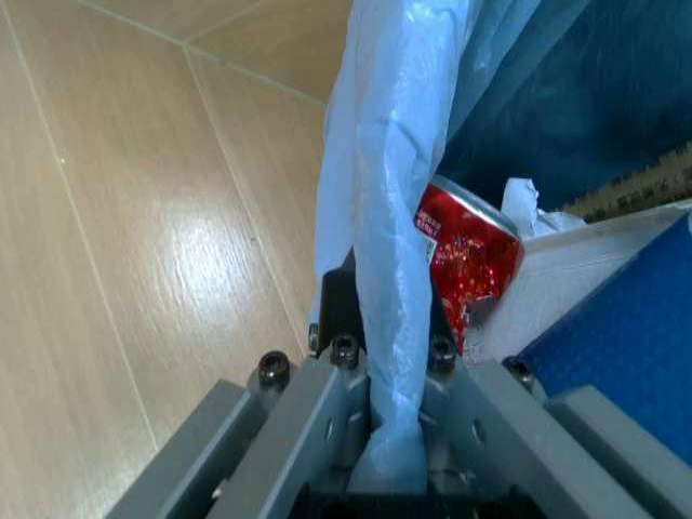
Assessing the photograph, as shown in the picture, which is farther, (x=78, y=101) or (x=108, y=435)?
(x=78, y=101)

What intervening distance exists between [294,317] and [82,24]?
30.3cm

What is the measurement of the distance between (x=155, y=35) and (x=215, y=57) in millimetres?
62

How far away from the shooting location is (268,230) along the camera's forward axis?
13.40 inches

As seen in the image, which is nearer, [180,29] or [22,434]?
[22,434]

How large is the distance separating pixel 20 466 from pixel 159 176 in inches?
8.34

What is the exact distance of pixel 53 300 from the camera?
30.7cm

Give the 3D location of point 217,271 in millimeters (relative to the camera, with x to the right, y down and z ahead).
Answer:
(-118, 8, 328)

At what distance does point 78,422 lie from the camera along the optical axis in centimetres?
29.5

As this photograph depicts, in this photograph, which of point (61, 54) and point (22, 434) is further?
point (61, 54)

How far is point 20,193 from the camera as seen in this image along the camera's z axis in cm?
31.6

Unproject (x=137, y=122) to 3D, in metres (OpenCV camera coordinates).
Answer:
(-0.200, -0.100, 0.339)

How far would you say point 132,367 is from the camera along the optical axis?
12.08 inches

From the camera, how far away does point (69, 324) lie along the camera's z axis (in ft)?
1.00

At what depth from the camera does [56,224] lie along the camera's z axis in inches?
12.46

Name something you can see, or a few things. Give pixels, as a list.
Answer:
- red can [468, 253]
- liner [395, 216]

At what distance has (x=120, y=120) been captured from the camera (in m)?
0.34

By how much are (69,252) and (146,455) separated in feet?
0.50
